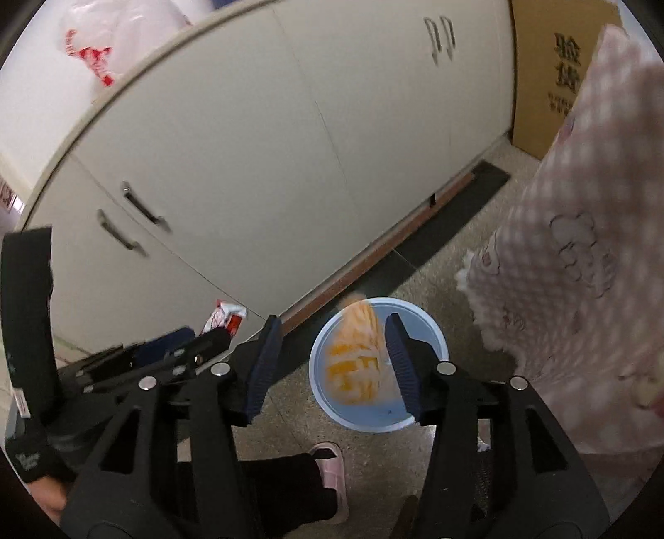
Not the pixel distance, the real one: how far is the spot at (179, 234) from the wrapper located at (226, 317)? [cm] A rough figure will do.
33 centimeters

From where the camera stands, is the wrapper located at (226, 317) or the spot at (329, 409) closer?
the wrapper located at (226, 317)

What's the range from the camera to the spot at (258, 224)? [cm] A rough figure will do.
50 centimeters

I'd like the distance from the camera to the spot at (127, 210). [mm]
316 millimeters

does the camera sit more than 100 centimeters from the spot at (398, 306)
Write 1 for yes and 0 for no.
0

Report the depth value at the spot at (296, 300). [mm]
731 millimeters

